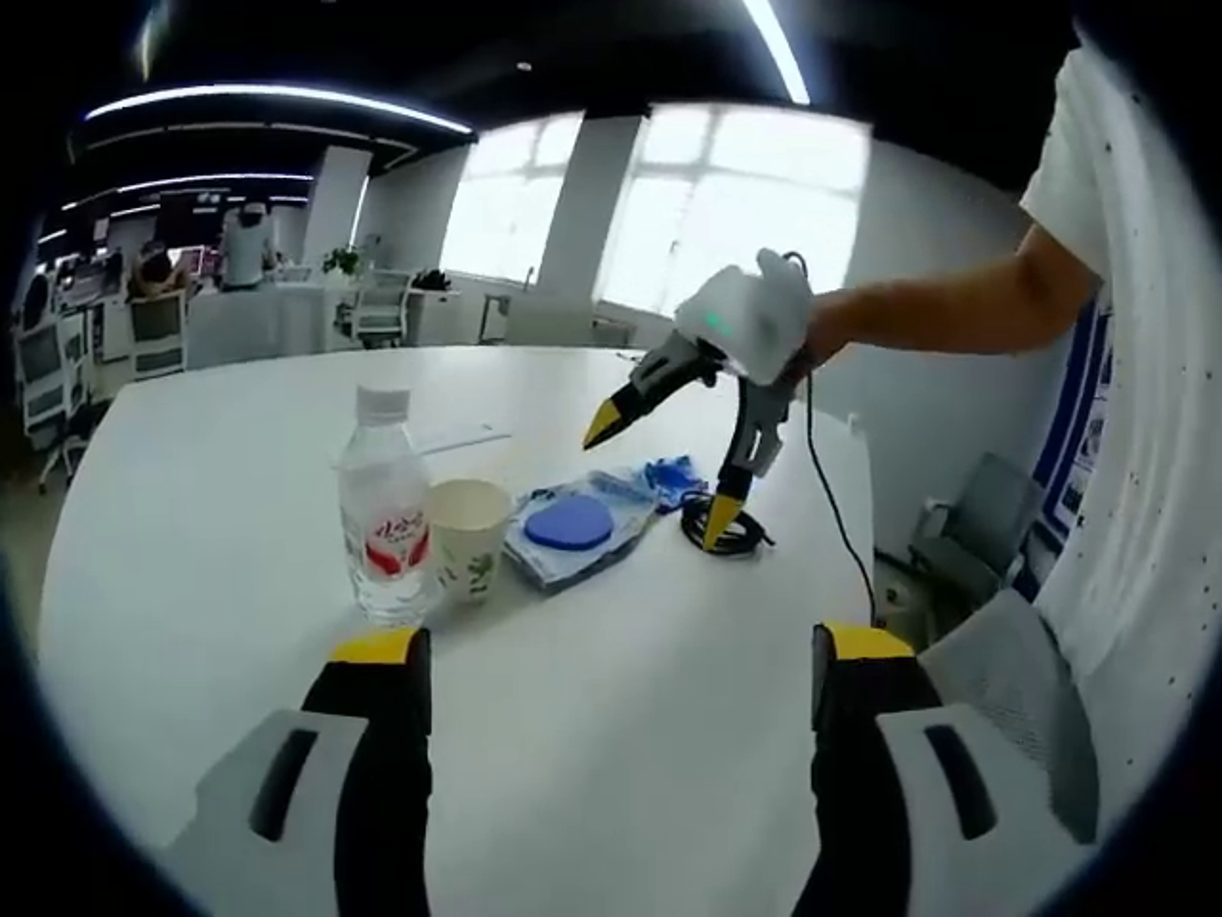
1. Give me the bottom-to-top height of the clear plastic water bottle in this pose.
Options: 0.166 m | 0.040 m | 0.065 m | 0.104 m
0.166 m
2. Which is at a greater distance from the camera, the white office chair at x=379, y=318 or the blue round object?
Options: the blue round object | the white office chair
the white office chair
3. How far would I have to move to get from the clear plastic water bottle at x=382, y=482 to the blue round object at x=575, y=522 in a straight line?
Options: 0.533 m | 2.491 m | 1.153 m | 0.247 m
0.247 m
